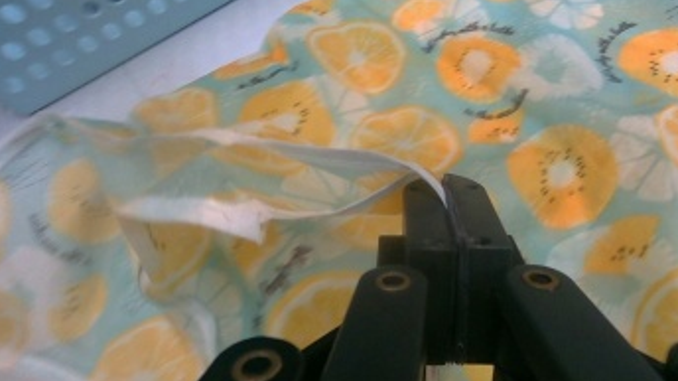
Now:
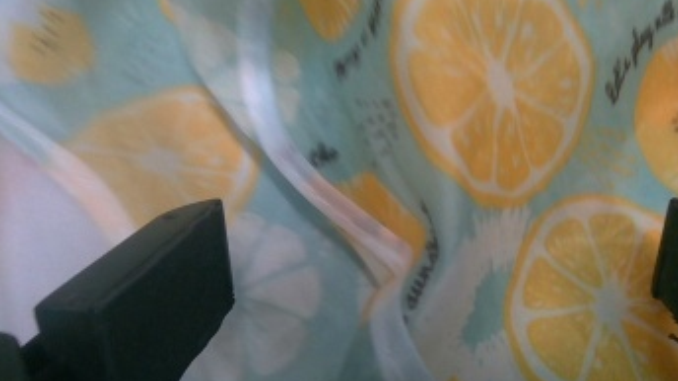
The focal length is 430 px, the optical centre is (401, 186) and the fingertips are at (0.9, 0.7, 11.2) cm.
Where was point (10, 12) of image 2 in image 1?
[44, 302]
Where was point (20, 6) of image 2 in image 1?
[51, 295]
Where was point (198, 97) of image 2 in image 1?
[167, 324]
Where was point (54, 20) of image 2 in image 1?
[74, 292]
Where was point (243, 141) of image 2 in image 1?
[198, 360]
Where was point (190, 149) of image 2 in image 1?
[164, 368]
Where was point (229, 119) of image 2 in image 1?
[189, 342]
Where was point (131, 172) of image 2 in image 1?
out of view
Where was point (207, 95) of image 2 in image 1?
[175, 323]
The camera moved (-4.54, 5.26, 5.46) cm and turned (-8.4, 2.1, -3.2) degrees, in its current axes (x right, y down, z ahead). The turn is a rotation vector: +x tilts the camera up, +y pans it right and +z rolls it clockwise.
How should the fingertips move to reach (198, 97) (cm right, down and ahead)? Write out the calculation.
Match in image 1: (167, 324)
Lens distortion: small
Corrected for the turn = (167, 324) rotated by (8.4, -2.1, 3.2) degrees = (149, 246)
Parallax in y = 246 - 97 = 149 px
Pixels from centre = 246 - 186 = 60 px
Depth = (focal length × move down - pixels from centre × move ahead) / parallax = (430 × 5.26 - 60 × 5.46) / 149 = (2261.8 - 327.6) / 149 = 1934.2 / 149 = 13.0 cm
Right of the camera = (x - centre x) × depth / focal length = (198 - 401) × 13.0 / 430 = -6.1 cm
Down from the camera = (y - centre y) × depth / focal length = (97 - 186) × 13.0 / 430 = -2.7 cm
From the fingertips = (right, down, depth) - fingertips = (-6.1, -2.7, 13.0) - (0.9, 0.7, 11.2) = (-7.0, -3.4, 1.8) cm
Between the fingers? no
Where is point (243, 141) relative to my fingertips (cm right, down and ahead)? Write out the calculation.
Match in image 1: (198, 360)
Lens distortion: small
Corrected for the turn = (198, 360) rotated by (8.4, -2.1, 3.2) degrees = (181, 281)
Parallax in y = 281 - 141 = 140 px
Pixels from centre = 281 - 186 = 95 px
Depth = (focal length × move down - pixels from centre × move ahead) / parallax = (430 × 5.26 - 95 × 5.46) / 140 = (2261.8 - 518.7) / 140 = 1743.1 / 140 = 12.5 cm
Right of the camera = (x - centre x) × depth / focal length = (243 - 401) × 12.5 / 430 = -4.6 cm
Down from the camera = (y - centre y) × depth / focal length = (141 - 186) × 12.5 / 430 = -1.3 cm
From the fingertips = (right, down, depth) - fingertips = (-4.6, -1.3, 12.5) - (0.9, 0.7, 11.2) = (-5.5, -2.0, 1.3) cm
Between the fingers? no
